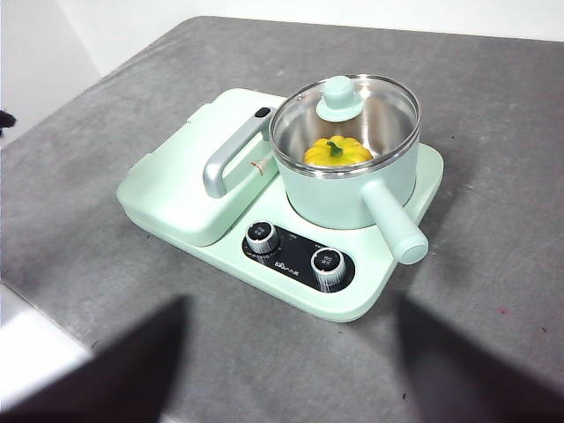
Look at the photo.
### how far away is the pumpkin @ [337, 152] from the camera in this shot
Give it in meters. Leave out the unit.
0.405

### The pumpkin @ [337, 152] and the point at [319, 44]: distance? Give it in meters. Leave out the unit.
0.518

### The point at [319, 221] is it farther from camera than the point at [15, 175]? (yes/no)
No.

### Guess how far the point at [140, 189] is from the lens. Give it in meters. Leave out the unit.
0.499

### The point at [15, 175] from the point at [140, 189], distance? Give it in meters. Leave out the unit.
0.393

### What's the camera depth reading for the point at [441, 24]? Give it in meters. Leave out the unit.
0.764

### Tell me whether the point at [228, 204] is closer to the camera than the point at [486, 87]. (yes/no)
Yes.

